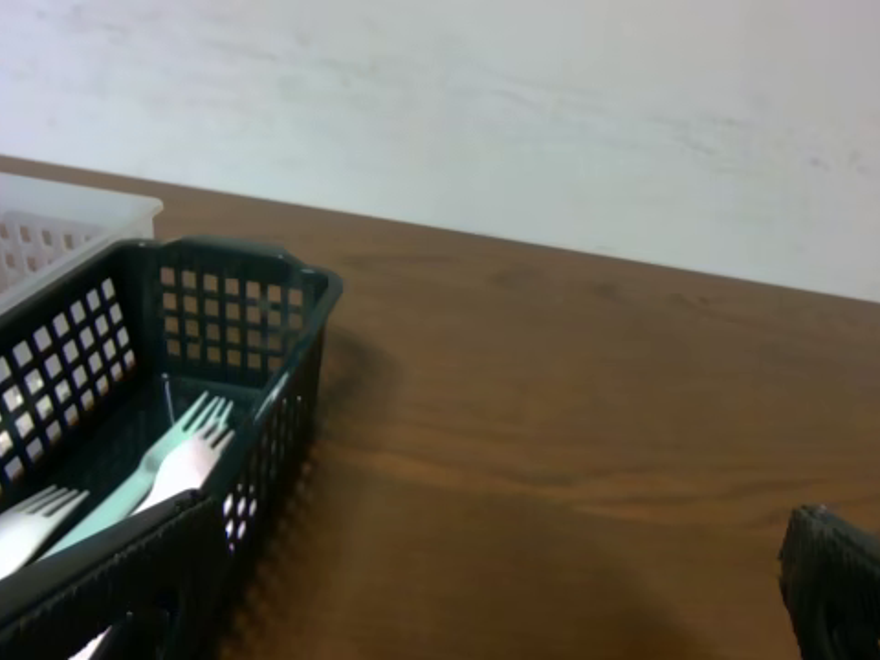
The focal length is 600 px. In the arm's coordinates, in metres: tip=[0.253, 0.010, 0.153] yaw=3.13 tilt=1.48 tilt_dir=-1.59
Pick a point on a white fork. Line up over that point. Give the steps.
White fork: pixel (0, 549)
Going straight down, the gripper lands: below the image
Gap right in the image ≈ -0.188 m
Gap up in the image ≈ 0.095 m
Image right, in the arm's axes = (cos(yaw), sin(yaw)) = (cos(3.13), sin(3.13)) = (-1.000, 0.012)
Image up, in the arm's axes = (-sin(yaw), cos(yaw)) = (-0.012, -1.000)
Move = gap right × image right + gap up × image up = -0.188 × (-1.000, 0.012) + 0.095 × (-0.012, -1.000) = (0.187, -0.097) m
Target = tip + move = (0.253, 0.010) + (0.187, -0.097) = (0.440, -0.087) m
Length of the move = √(0.187² + (-0.097)²) = 0.211 m
Lined up to begin with (within 0.02 m)? 0.211 ≥ 0.02, so no
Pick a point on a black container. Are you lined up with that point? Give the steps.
Black container: pixel (187, 318)
Going straight down, the gripper lands: below the image
Gap right in the image ≈ -0.169 m
Gap up in the image ≈ 0.229 m
Image right, in the arm's axes = (cos(yaw), sin(yaw)) = (cos(3.13), sin(3.13)) = (-1.000, 0.012)
Image up, in the arm's axes = (-sin(yaw), cos(yaw)) = (-0.012, -1.000)
Move = gap right × image right + gap up × image up = -0.169 × (-1.000, 0.012) + 0.229 × (-0.012, -1.000) = (0.166, -0.231) m
Target = tip + move = (0.253, 0.010) + (0.166, -0.231) = (0.419, -0.221) m
Length of the move = √(0.166² + (-0.231)²) = 0.284 m
Lined up (within 0.02 m)? 0.284 ≥ 0.02, so no
